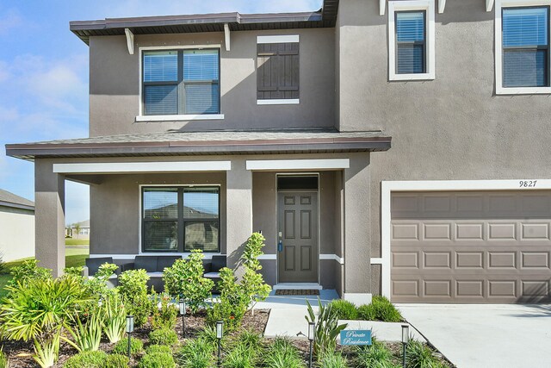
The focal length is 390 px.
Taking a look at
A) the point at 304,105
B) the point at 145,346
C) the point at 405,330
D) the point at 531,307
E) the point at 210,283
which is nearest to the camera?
the point at 405,330

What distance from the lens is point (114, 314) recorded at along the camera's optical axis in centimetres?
605

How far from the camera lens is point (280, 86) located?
10.1 metres

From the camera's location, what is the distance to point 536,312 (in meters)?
7.86

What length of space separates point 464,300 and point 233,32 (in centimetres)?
836

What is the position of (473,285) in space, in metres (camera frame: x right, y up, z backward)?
(4.23, -2.17, -8.42)

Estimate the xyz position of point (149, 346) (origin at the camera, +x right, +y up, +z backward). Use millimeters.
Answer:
(-1787, -2305, -5574)

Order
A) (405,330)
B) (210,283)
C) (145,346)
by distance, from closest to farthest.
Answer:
(405,330) → (145,346) → (210,283)

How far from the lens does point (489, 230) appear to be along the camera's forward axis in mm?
8453

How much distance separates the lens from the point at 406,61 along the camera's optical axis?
8734mm

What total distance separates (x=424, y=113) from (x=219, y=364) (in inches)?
258

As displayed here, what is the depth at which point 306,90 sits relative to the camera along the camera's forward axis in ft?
32.8

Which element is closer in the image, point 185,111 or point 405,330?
point 405,330

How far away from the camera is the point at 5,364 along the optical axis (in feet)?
16.6

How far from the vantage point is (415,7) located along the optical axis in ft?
28.2

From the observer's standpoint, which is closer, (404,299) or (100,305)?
(100,305)

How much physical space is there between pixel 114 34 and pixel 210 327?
8.15m

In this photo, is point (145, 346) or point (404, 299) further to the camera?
point (404, 299)

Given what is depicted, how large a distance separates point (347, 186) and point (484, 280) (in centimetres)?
364

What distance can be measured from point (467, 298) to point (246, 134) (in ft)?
19.5

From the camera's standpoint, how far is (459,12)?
8570 mm

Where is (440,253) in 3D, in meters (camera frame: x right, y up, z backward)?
(3.54, -1.50, -8.46)

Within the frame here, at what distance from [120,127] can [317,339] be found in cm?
762
